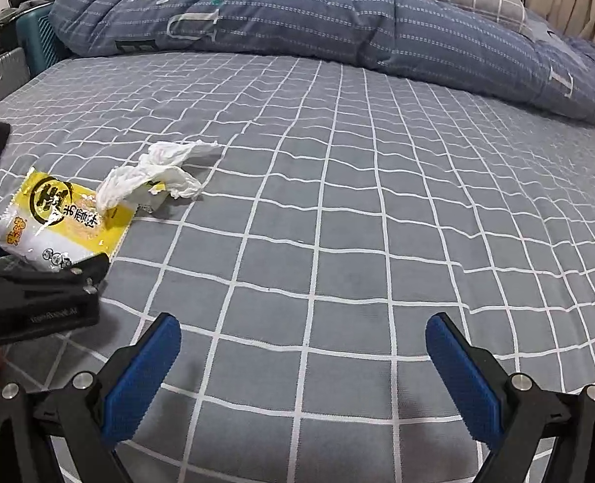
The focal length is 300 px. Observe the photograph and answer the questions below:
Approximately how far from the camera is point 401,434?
0.399 ft

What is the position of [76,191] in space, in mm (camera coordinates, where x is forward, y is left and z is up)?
(205, 187, 41)

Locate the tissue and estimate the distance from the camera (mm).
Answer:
[160,174], 207 mm

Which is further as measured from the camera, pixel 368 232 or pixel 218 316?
pixel 368 232

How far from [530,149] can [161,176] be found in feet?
1.818

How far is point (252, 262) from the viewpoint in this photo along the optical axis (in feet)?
0.642

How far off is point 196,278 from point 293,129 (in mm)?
222

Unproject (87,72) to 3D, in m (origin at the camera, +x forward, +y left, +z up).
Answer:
(0.559, 0.549, 0.430)

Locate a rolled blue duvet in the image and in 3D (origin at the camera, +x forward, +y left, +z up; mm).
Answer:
(328,25), at (526, -63, 457)

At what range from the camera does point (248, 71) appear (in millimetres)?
514

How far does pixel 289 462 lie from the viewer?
11.0 centimetres

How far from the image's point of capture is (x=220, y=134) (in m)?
0.318

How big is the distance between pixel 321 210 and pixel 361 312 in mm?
91

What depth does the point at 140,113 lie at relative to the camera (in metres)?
0.358

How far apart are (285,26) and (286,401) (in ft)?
2.217

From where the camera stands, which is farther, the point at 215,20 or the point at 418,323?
the point at 215,20

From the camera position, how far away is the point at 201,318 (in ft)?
0.542

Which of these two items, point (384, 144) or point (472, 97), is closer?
point (384, 144)

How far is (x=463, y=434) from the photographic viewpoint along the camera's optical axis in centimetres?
11.9

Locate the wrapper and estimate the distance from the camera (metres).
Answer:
(62, 223), 0.189 metres
